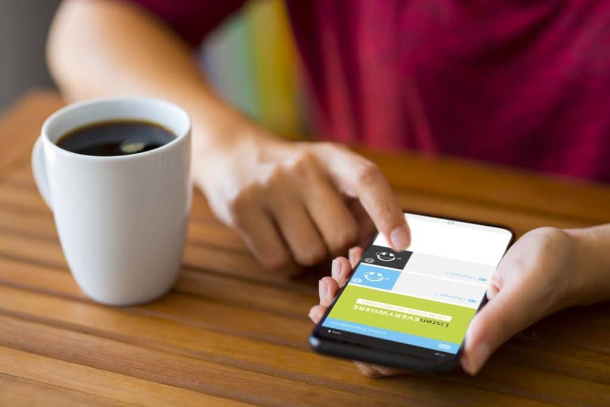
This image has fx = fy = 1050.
Prompt: Tell me the distance between the camera and the smartphone at (413, 295). In cm, please. Return JSON.
Response: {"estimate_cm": 59.6}

Prompt: Relative to the camera, is the white coffee mug nearer than the surface at (215, 125)? Return JSON.
Response: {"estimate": true}

Prompt: is the surface at (109, 194) closer than 81 cm to the camera
Return JSON.
Response: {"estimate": true}

Prompt: Is the surface at (330, 339) farther from the camera than the surface at (114, 131), or is it the other way around? Return JSON.
Response: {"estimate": "surface at (114, 131)"}

